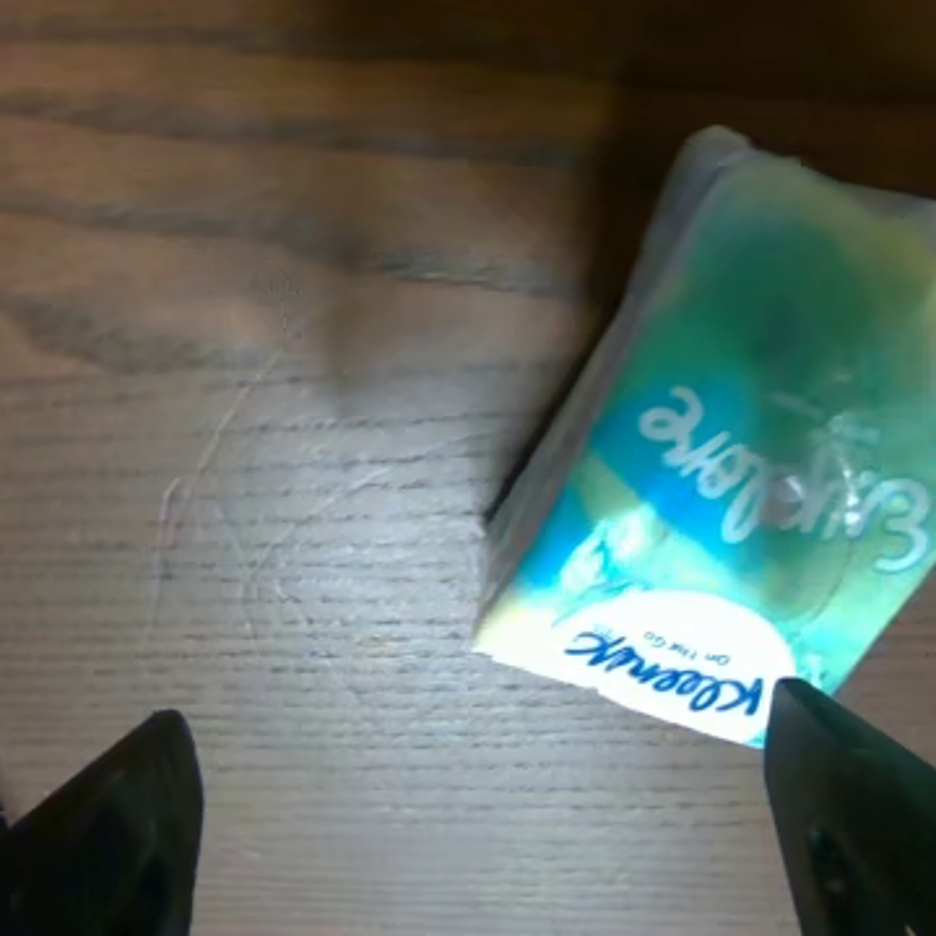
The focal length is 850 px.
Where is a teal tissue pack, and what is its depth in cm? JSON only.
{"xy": [841, 362], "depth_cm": 9.8}
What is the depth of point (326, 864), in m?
0.18
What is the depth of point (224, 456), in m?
0.14
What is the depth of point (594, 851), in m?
0.17
